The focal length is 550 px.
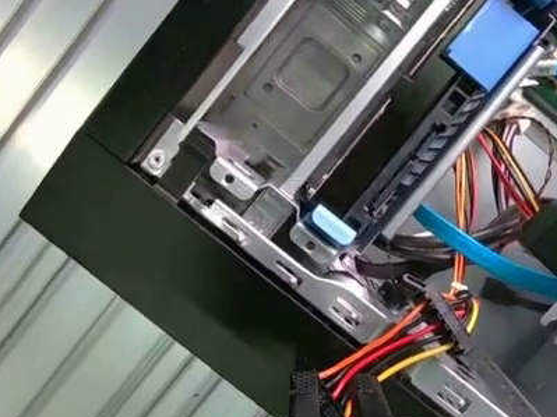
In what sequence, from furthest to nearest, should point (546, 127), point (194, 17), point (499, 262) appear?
point (546, 127) > point (499, 262) > point (194, 17)

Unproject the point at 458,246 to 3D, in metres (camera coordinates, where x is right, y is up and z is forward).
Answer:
(0.075, -0.016, 0.228)

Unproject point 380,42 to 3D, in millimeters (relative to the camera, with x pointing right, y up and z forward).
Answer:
(62, 101, 330)

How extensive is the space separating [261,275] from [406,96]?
7.8cm

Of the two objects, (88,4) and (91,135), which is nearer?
(91,135)

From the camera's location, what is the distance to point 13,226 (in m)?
0.36

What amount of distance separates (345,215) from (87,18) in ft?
0.79

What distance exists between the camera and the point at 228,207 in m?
0.18

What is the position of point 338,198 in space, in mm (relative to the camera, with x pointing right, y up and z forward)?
(21, 4, 193)

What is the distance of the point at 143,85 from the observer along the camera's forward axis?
0.562 feet

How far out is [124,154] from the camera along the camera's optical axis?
0.17 metres

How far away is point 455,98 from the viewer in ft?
0.61

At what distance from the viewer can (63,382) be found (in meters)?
0.37

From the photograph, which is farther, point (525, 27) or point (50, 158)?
point (50, 158)

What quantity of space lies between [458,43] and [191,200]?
0.337 feet

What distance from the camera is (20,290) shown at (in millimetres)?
366

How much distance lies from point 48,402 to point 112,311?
0.250 ft

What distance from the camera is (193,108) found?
177 mm

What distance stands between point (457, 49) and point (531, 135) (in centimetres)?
17.6

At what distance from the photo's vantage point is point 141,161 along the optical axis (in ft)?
0.59

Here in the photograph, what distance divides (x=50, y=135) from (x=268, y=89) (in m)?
0.14

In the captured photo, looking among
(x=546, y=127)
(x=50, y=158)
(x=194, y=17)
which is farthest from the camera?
(x=50, y=158)

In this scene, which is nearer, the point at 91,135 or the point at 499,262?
the point at 91,135
